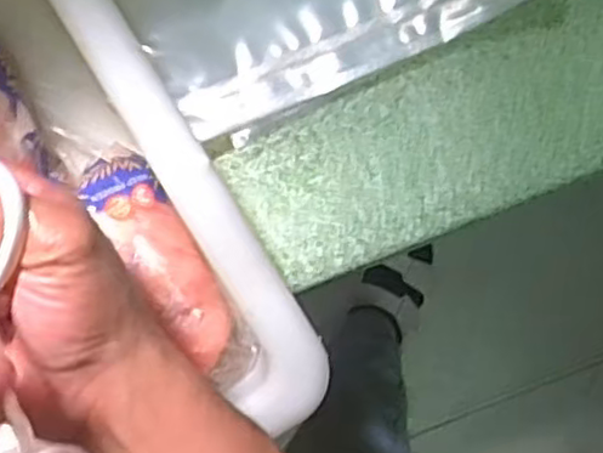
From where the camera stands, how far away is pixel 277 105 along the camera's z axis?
0.48 metres

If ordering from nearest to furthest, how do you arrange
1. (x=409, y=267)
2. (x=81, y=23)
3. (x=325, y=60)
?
(x=81, y=23) → (x=325, y=60) → (x=409, y=267)

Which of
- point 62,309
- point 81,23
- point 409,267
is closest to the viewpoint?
point 62,309

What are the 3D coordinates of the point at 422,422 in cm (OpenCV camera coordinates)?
(20.6, 32.1, 133.2)

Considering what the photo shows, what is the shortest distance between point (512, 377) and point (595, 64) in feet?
3.13

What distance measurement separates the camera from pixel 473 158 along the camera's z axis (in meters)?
0.49

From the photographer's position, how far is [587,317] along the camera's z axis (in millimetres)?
1310

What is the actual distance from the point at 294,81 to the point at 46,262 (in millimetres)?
216

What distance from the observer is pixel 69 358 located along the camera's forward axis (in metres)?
0.32

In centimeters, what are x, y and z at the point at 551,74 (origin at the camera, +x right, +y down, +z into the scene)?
(16.2, -9.8, 48.5)

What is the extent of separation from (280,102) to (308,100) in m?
0.02

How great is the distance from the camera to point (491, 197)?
1.614ft

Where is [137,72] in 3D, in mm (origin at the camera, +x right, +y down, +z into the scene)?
(-86, -83, 420)

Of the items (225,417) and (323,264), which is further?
(323,264)

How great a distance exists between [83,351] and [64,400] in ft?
0.08

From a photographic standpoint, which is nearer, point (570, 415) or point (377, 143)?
point (377, 143)

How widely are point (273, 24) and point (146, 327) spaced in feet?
0.72

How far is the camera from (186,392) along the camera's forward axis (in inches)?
13.54

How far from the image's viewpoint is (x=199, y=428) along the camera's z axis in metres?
0.34

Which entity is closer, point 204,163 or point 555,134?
point 204,163

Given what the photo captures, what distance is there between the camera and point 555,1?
1.586 feet

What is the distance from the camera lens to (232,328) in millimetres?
456

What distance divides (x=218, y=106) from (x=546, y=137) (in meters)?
0.21
